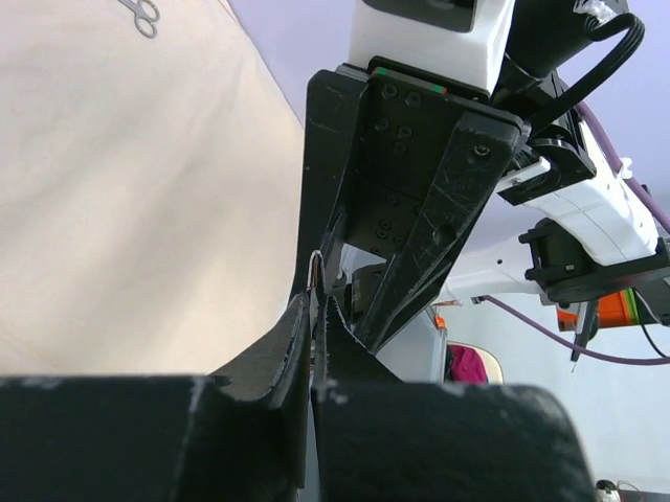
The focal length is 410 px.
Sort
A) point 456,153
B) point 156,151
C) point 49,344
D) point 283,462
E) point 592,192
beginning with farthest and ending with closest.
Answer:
point 156,151 > point 49,344 > point 592,192 > point 456,153 > point 283,462

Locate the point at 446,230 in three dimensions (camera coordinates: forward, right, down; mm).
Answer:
(162, 45, -10)

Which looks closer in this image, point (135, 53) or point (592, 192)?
point (592, 192)

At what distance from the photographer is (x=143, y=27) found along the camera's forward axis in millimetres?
491

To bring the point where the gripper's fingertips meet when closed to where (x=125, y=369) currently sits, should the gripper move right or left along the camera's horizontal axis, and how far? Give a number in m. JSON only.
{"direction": "left", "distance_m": 0.194}

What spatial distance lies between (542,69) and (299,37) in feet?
1.878

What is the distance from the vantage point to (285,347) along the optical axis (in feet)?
0.306

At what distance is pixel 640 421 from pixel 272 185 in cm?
186.2

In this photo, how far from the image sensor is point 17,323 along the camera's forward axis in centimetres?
32.5

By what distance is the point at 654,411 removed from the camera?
165.8 centimetres

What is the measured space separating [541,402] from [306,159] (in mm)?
148

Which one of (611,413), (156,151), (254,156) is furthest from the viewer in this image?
(611,413)

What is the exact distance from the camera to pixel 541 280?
0.461 m

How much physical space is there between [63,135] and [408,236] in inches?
14.74

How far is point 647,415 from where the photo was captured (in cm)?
165.9

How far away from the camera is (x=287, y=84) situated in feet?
2.431

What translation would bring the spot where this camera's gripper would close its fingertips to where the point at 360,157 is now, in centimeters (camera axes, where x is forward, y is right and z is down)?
(2.7, 1.7, -5.9)

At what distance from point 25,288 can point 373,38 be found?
1.114ft

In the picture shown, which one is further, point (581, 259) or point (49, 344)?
point (581, 259)

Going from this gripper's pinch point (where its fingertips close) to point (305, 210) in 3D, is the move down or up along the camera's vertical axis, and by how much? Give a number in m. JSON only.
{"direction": "up", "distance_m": 0.036}

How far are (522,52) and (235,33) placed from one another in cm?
56.6

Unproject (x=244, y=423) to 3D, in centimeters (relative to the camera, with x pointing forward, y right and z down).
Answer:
(4.5, -1.0, 1.8)

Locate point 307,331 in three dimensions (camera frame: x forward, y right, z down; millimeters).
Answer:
(108, -7, 20)

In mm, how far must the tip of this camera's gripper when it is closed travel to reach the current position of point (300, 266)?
31

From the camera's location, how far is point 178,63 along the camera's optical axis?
527 millimetres

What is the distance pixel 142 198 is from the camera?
0.444m
